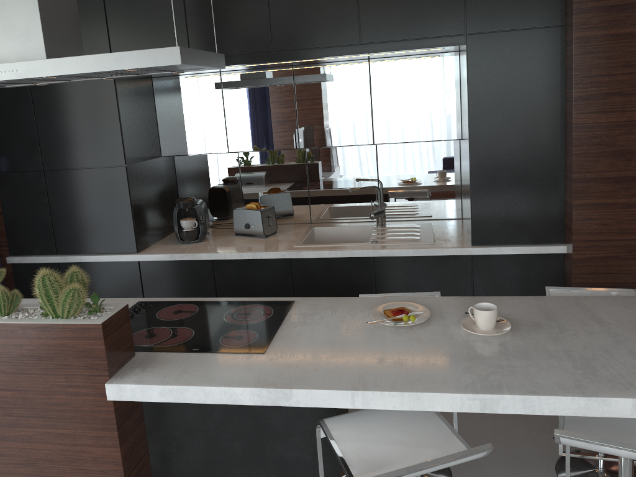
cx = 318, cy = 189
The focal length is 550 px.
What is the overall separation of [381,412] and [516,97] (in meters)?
1.87

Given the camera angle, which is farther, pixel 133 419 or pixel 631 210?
pixel 631 210

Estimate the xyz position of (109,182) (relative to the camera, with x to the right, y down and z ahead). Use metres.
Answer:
(-1.31, -0.05, 3.43)

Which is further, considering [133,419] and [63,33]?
[63,33]

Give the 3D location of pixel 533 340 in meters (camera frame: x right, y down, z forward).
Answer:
(0.76, 0.53, 1.92)

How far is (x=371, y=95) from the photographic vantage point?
352 cm

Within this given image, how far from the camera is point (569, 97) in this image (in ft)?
9.20

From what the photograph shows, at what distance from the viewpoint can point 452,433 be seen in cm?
165

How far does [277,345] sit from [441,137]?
6.39 ft

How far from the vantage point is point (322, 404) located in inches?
67.5

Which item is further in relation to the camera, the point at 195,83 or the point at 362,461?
the point at 195,83

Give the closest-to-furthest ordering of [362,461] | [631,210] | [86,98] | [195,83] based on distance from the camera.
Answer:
[362,461], [631,210], [86,98], [195,83]

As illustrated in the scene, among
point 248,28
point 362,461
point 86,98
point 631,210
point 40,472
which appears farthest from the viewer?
point 86,98

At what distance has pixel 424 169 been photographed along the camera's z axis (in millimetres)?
3735

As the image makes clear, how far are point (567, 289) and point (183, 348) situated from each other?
167cm

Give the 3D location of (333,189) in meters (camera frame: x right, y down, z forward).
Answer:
(0.11, 0.00, 3.87)

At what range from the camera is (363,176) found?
12.5 ft

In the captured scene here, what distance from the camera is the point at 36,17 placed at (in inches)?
80.1

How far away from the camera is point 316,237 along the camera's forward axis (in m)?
3.81

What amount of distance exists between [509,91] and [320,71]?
3.97 feet

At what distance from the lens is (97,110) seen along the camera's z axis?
335 cm

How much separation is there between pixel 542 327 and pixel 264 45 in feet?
6.72

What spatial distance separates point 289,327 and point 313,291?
1.13 metres
